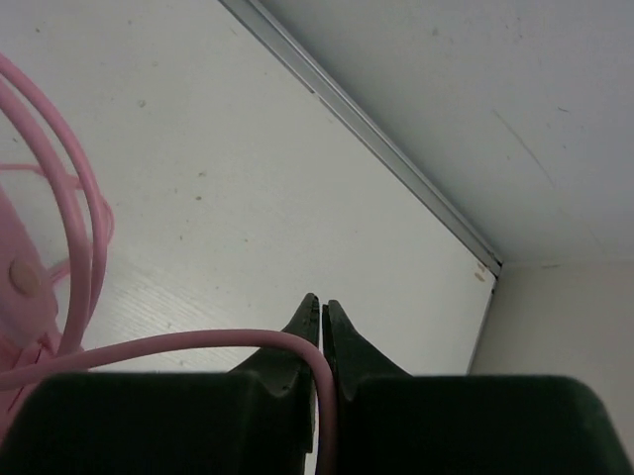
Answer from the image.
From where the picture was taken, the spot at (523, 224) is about 658 mm away.
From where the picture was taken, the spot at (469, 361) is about 674 mm away.
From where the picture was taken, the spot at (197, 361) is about 408 mm away.
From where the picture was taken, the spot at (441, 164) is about 620 mm away.
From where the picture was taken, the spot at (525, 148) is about 524 mm away.
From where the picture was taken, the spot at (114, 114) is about 373 mm away.
